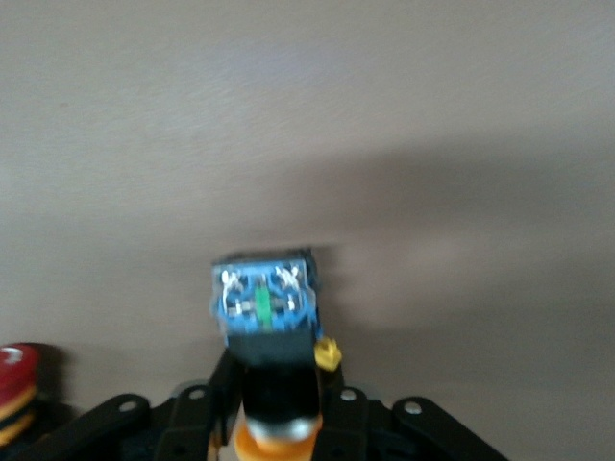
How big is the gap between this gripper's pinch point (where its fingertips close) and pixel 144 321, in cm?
6.7

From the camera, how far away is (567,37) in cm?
12.4

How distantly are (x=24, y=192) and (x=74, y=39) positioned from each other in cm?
6.8

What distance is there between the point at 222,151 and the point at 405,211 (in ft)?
0.246

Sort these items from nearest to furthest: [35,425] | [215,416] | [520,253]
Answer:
[215,416] < [520,253] < [35,425]

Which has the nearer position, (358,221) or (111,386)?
(358,221)

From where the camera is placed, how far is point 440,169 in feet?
0.452

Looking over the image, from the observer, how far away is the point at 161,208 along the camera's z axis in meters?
0.154

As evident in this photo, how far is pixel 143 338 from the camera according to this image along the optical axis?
16.9 cm

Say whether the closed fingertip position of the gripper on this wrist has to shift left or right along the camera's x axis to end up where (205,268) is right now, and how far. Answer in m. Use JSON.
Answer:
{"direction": "left", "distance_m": 0.034}

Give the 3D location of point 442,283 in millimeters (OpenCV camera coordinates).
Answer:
(53, 21, 147)

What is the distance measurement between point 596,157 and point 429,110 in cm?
6.1

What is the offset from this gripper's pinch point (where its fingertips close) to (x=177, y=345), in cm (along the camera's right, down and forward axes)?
(-4.9, -0.8, 0.4)

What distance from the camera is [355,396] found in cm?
11.6

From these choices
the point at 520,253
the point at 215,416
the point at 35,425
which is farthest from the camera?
the point at 35,425

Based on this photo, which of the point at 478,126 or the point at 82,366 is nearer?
the point at 478,126

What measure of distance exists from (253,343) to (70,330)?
100 millimetres

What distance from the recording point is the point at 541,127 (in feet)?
0.429

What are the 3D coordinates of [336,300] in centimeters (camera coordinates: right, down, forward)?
(1.1, 2.8, 15.4)

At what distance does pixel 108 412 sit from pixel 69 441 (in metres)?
0.012

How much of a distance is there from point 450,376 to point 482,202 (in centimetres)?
7.4

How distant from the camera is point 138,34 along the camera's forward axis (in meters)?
0.140

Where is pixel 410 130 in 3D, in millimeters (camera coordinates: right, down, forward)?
(37, -37, 136)

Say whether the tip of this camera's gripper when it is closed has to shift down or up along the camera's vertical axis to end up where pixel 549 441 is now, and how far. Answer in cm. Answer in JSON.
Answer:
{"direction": "down", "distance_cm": 2.9}

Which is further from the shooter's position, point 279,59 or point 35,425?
point 35,425

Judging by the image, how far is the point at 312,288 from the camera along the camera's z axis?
0.134m

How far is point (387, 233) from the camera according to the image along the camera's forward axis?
0.477 ft
